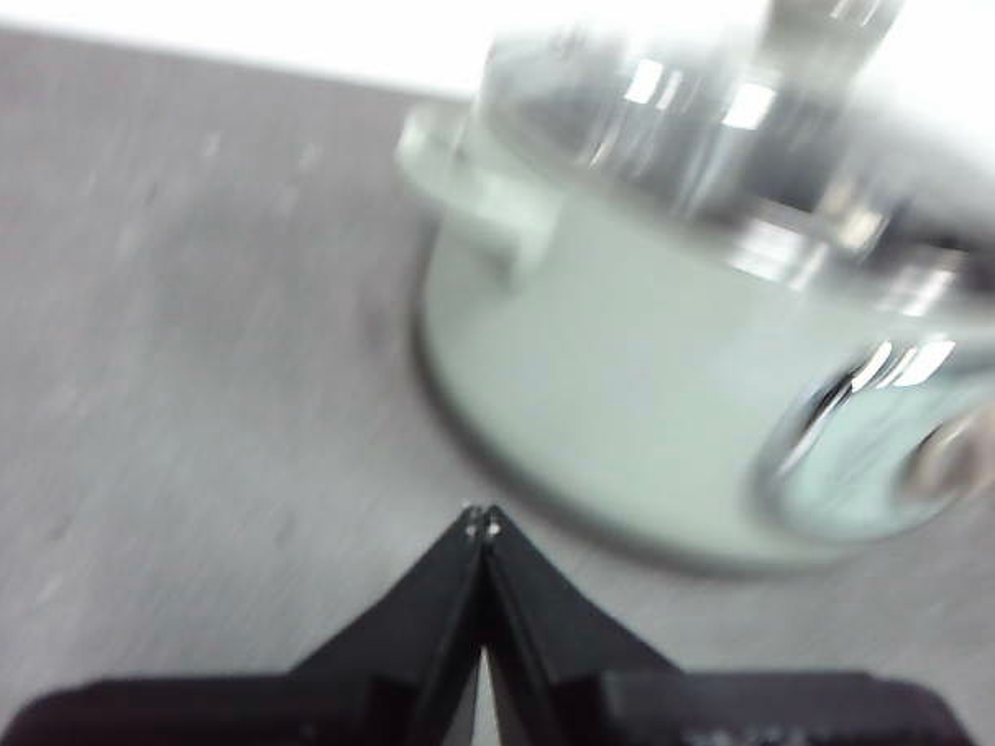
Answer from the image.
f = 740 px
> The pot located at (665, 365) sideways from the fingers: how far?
right 5.9 cm
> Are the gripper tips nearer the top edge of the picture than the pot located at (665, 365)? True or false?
false
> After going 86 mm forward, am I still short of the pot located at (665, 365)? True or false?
true
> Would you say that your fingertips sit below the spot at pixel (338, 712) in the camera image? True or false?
false
